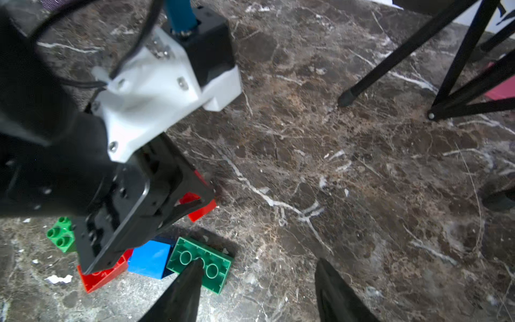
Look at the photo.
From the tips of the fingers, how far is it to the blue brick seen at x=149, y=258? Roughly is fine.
15 cm
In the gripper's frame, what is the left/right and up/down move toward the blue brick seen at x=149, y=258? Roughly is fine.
left 11 cm and down 8 cm
